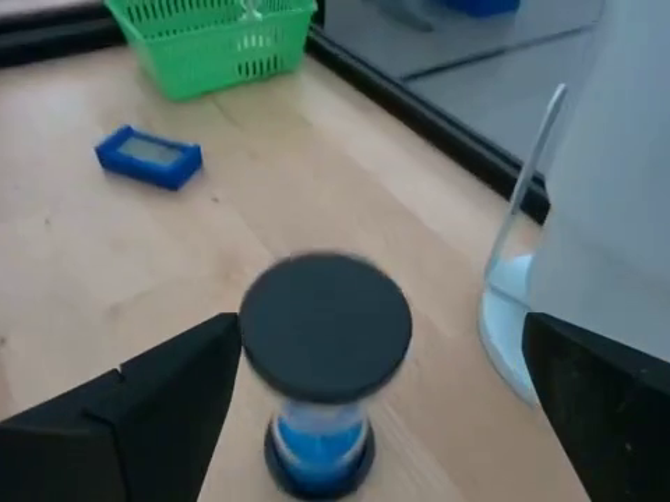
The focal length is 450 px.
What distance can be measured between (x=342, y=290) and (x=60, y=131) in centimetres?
31.9

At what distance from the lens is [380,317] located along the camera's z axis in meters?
0.121

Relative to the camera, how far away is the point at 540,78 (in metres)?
2.188

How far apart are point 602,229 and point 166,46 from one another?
12.77 inches

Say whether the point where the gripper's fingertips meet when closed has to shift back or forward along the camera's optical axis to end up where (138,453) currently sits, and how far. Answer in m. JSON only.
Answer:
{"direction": "back", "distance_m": 0.045}

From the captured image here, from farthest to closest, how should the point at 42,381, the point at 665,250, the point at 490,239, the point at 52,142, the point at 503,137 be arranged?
1. the point at 503,137
2. the point at 52,142
3. the point at 490,239
4. the point at 42,381
5. the point at 665,250

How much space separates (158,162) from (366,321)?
233 mm

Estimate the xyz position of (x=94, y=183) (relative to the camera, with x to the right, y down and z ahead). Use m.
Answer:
(-0.162, -0.045, 0.304)

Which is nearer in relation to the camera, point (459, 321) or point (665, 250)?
point (665, 250)

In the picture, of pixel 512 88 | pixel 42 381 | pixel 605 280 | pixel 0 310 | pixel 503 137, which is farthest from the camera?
pixel 512 88

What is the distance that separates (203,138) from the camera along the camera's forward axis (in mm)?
344

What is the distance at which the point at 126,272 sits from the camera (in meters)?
0.253

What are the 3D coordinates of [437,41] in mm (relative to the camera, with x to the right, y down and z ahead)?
(550, -1126, 2419)

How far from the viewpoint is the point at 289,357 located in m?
0.113

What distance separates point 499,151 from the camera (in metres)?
0.314

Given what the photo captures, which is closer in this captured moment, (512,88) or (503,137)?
(503,137)

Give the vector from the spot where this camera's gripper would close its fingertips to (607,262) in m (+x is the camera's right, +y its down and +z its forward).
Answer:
(0.078, -0.015, 0.037)

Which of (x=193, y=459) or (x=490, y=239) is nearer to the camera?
(x=193, y=459)

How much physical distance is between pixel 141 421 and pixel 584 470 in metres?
0.078

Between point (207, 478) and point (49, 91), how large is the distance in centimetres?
35.8

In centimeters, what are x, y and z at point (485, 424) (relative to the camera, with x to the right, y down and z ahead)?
(6.8, 7.9, 20.4)

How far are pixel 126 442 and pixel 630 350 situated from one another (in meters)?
0.084

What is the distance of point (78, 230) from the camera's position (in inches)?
10.79

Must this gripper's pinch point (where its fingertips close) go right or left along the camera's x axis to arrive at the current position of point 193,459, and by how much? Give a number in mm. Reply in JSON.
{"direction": "left", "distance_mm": 37}

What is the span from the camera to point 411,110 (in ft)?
1.168

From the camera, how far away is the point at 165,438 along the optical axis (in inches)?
2.80

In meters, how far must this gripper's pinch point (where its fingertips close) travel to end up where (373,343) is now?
0.008
